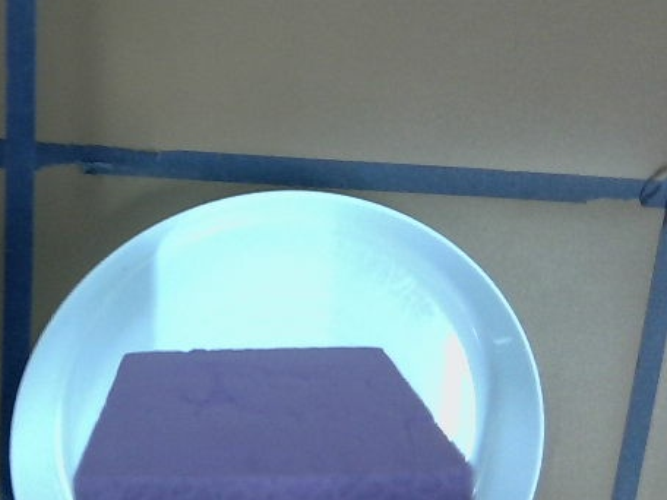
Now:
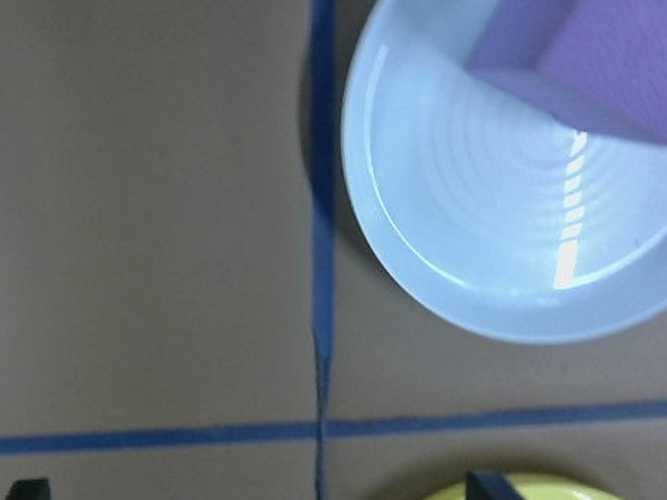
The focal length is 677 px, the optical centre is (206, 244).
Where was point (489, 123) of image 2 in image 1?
hidden
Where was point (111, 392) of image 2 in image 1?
out of view
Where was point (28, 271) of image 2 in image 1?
out of view
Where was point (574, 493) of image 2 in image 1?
out of view
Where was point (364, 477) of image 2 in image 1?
out of view
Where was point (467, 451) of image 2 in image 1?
out of view
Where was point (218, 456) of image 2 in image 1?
out of view
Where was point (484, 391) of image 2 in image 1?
out of view
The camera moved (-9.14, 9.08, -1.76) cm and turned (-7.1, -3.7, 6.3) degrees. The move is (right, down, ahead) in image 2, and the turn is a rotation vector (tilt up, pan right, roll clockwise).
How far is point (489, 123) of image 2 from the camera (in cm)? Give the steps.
In image 1: hidden, so can't triangulate
Depth by eye: about 28.5 cm
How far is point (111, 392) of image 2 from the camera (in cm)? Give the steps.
In image 1: out of view, so can't triangulate
Depth by eye: about 32.2 cm
